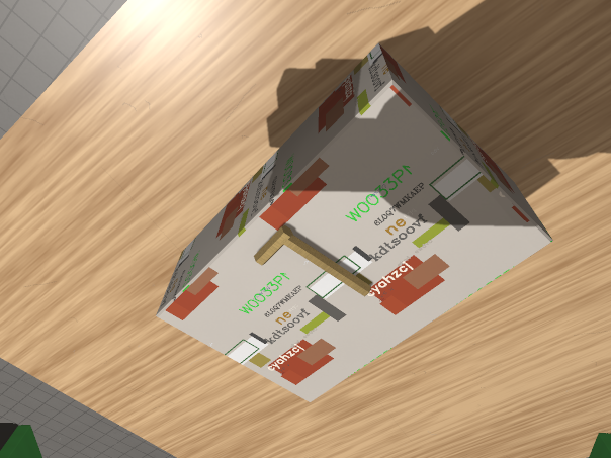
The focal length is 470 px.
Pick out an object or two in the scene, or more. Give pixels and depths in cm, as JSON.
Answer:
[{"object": "hex key", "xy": [312, 256], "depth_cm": 15.0}, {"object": "box", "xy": [364, 217], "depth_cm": 14.6}]

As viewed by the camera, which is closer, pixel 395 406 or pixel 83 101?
pixel 83 101

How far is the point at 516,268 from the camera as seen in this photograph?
20.7cm

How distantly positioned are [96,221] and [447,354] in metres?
0.180

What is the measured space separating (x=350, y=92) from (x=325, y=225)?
42 mm

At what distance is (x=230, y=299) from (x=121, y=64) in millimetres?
89

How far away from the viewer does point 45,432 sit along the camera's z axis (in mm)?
293

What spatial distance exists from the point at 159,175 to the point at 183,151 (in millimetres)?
15

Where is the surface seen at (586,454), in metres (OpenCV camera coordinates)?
(0.177, 0.142, 0.290)

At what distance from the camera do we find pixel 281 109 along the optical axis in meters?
0.170

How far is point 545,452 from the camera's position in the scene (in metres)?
0.290

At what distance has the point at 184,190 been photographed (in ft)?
0.625

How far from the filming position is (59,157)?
184 millimetres

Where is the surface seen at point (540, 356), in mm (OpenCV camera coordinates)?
(122, 66, 240)

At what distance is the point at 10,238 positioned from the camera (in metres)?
0.207

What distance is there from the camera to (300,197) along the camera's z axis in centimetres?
14.3
